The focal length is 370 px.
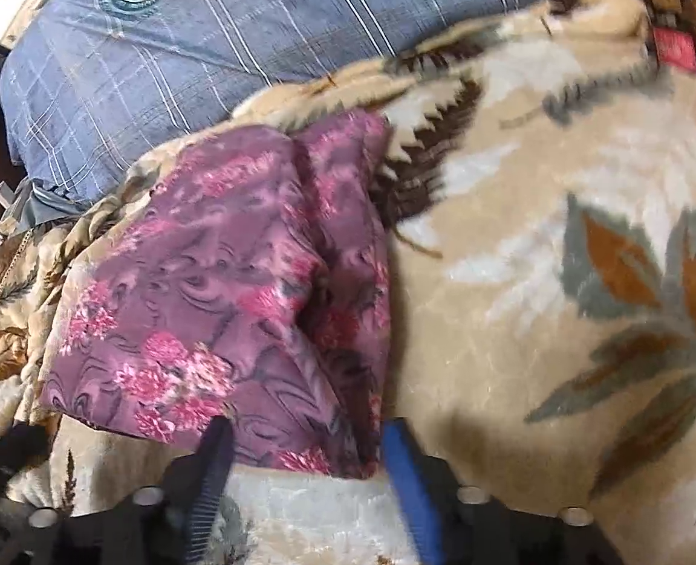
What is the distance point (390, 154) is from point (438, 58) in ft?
0.509

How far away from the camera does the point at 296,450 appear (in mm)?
137

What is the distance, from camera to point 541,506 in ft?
0.372

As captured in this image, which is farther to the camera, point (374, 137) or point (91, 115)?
point (91, 115)

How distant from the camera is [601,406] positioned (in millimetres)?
119

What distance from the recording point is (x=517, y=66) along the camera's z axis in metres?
0.265

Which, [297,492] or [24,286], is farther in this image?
[24,286]

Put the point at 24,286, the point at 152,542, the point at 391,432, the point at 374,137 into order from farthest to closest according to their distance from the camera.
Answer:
the point at 24,286
the point at 374,137
the point at 391,432
the point at 152,542

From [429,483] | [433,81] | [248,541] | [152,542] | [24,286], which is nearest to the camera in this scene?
[152,542]

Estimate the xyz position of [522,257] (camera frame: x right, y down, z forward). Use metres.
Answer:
(0.084, -0.014, 0.166)

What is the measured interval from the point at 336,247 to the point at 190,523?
0.483ft

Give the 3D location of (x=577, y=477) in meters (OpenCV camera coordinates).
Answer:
(0.094, 0.072, 0.112)

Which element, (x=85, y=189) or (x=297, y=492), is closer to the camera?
(x=297, y=492)

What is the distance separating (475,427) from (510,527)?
0.266 feet

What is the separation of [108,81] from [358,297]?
54.8cm

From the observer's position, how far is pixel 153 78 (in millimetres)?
419

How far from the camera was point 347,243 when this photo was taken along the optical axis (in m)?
0.190

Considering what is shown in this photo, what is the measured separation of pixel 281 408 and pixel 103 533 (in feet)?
0.312

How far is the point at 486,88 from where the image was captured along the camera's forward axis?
27.1cm

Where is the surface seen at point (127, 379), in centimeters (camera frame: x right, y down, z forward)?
(-11.4, 4.9, 16.6)

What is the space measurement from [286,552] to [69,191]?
70.6 centimetres

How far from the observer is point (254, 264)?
17.3cm

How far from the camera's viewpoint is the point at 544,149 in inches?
7.68
